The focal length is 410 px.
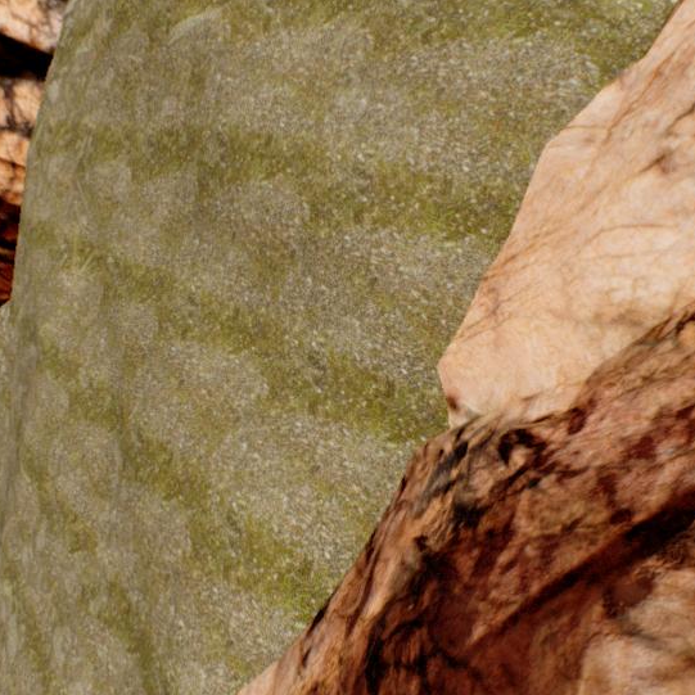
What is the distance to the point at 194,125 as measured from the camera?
899 centimetres

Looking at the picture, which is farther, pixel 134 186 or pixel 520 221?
pixel 134 186

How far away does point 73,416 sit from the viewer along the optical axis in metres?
10.3

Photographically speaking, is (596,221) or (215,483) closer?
(596,221)

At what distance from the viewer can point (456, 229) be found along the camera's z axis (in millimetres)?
6296

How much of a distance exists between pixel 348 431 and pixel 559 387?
10.1 ft

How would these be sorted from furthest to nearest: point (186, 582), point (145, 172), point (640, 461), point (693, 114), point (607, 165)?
1. point (145, 172)
2. point (186, 582)
3. point (607, 165)
4. point (693, 114)
5. point (640, 461)

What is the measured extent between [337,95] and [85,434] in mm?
9532

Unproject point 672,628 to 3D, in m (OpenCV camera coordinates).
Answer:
(1.39, 1.21, 1.80)

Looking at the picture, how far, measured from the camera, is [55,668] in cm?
857

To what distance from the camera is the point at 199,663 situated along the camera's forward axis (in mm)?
6160

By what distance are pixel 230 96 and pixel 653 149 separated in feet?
23.6

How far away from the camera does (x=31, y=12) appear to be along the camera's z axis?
539 inches

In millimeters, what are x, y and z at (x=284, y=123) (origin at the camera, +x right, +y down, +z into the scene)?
(-1176, -4039, 7636)

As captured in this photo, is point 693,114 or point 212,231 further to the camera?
point 212,231

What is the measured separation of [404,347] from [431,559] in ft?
9.86

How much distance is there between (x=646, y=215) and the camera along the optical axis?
4542mm

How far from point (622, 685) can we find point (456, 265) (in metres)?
5.27

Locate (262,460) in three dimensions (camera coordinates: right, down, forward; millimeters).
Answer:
(-1439, 1909, 6718)

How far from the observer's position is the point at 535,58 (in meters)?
6.28

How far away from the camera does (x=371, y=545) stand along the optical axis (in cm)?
583

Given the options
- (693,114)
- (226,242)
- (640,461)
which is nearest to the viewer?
(640,461)

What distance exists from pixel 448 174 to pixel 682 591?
19.1 ft
